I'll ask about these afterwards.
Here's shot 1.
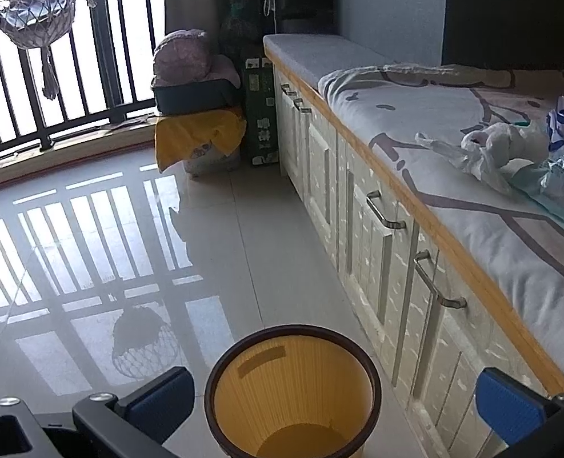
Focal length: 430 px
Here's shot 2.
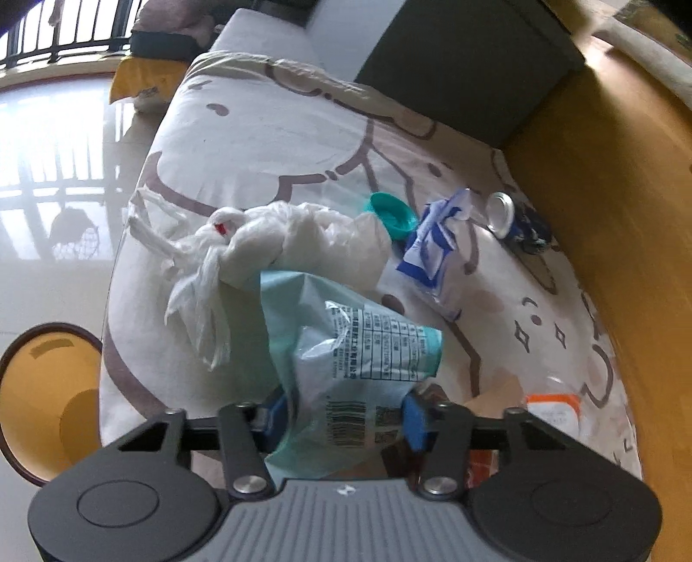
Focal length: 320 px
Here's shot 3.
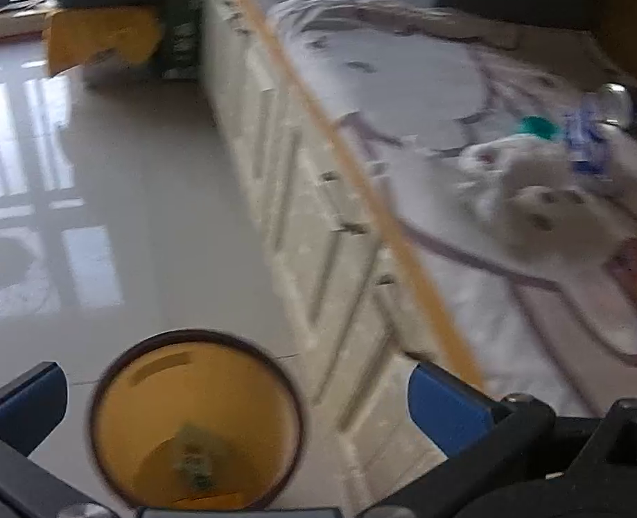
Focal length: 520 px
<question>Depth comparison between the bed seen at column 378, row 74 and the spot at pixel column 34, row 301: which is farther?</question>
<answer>spot at pixel column 34, row 301</answer>
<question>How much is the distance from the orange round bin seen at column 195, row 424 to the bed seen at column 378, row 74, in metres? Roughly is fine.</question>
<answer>0.6</answer>
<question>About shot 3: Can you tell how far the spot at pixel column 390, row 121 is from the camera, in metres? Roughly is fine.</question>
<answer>0.5</answer>
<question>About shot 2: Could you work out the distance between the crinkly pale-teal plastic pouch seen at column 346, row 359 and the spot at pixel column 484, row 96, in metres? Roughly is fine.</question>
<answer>0.6</answer>
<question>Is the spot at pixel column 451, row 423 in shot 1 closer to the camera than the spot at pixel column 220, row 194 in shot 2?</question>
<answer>no</answer>
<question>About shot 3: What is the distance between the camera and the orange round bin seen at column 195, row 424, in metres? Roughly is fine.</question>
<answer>0.7</answer>
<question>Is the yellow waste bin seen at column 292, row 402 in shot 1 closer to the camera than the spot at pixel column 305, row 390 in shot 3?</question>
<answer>yes</answer>
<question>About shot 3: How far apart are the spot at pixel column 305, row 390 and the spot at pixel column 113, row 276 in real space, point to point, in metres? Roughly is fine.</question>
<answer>0.4</answer>
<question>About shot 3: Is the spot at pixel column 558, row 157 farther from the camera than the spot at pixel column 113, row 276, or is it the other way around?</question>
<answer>spot at pixel column 113, row 276</answer>
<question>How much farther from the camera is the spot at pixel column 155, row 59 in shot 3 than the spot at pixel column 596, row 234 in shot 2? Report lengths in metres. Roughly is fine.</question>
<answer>1.0</answer>
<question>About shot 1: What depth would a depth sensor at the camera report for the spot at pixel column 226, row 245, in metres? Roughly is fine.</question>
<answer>1.3</answer>
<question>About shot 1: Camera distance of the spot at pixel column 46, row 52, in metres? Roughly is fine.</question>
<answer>1.3</answer>
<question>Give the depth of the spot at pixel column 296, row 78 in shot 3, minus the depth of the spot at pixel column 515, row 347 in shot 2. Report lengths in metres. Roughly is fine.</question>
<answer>0.3</answer>
